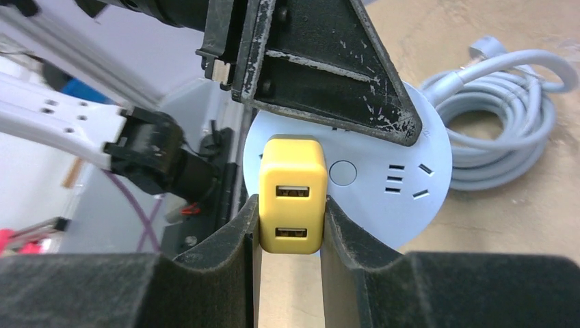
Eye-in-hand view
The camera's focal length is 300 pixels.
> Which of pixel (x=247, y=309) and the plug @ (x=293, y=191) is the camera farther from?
the plug @ (x=293, y=191)
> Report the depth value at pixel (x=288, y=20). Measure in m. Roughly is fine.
0.13m
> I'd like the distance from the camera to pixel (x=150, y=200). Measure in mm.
535mm
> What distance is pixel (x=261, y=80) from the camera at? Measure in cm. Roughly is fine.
13cm
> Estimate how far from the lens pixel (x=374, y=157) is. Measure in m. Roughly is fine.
0.15m
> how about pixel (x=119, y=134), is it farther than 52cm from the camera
no
